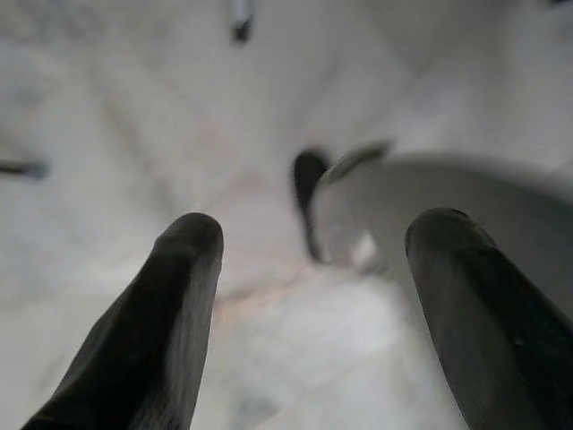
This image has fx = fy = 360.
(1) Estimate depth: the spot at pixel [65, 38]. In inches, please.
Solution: 21.4 inches.
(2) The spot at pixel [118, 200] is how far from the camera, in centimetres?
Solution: 60.4 centimetres.
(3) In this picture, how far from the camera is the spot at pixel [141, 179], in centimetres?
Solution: 59.7 centimetres.
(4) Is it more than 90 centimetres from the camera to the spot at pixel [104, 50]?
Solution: No.
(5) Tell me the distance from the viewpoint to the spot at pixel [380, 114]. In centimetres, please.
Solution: 58.2 centimetres.
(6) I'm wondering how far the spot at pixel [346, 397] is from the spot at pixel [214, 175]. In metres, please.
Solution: 0.485 metres.
